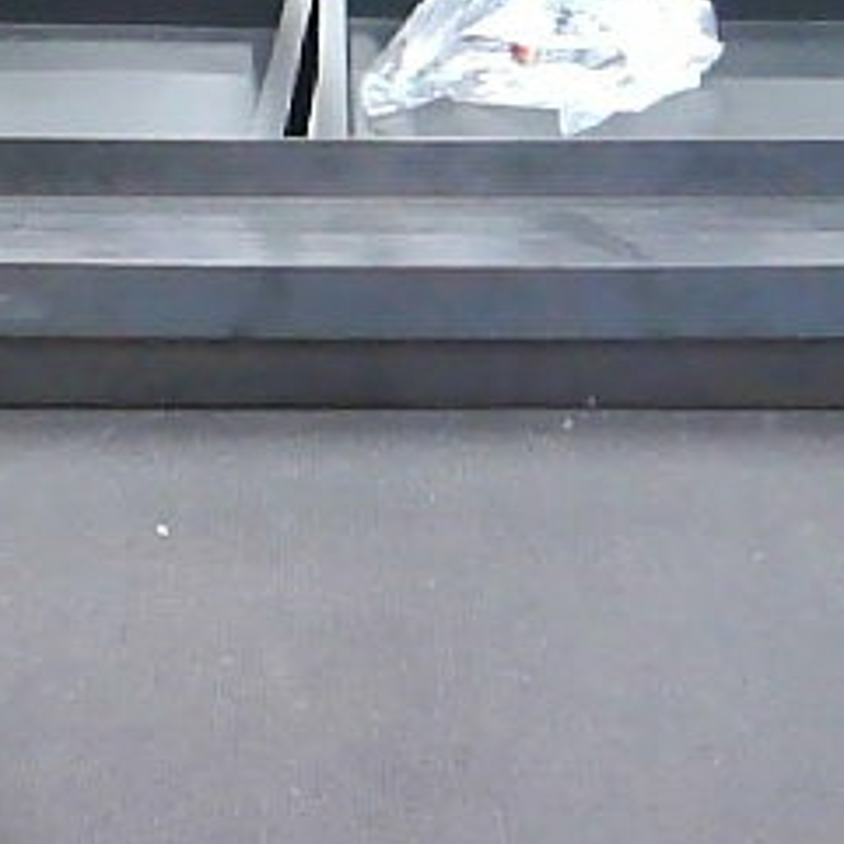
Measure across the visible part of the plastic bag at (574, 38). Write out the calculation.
Actual size ≈ 28.7 cm
Edge pixels: (396, 29), (722, 47)
Size in the image = √((722 − 396)² + (47 − 29)²) = 326 px
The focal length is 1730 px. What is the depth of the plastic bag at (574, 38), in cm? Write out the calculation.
Distance = focal length × actual size ÷ size in the image = 1730 × 28.7 ÷ 326 = 152.3 cm
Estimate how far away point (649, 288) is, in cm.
83.4
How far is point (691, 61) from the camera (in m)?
1.501
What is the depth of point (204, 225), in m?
1.061
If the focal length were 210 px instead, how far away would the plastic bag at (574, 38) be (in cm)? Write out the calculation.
Distance = focal length × actual size ÷ size in the image = 210 × 28.7 ÷ 326 = 18.5 cm
